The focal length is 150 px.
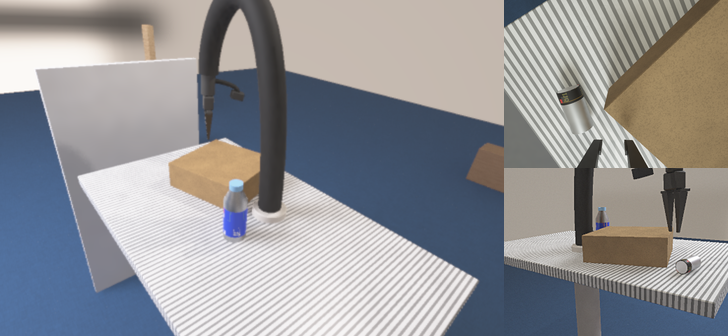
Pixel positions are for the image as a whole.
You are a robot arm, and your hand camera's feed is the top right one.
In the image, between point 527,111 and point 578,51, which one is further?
point 527,111

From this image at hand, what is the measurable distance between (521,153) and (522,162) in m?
0.028

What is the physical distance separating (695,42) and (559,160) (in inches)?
10.36

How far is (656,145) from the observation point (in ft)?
0.513

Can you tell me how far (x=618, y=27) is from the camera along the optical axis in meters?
0.202

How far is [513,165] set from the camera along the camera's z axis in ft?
1.388

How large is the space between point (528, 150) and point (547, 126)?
13.32 inches

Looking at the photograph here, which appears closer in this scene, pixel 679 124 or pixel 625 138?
pixel 679 124

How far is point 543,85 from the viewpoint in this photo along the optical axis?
0.224m

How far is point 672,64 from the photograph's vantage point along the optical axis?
0.136 metres

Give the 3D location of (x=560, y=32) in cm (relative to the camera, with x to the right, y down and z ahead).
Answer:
(-7.5, -6.9, 20.5)

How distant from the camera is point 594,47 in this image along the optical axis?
209 mm

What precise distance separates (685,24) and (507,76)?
0.794 feet

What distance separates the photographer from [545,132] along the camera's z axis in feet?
0.796

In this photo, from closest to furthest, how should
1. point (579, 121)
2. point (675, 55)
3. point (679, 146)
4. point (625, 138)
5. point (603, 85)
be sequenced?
point (675, 55), point (679, 146), point (579, 121), point (603, 85), point (625, 138)

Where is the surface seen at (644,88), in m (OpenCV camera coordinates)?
(0.027, 0.004, 0.142)

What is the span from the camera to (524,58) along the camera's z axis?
21.4 centimetres

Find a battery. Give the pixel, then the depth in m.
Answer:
(575, 109), 0.197 m
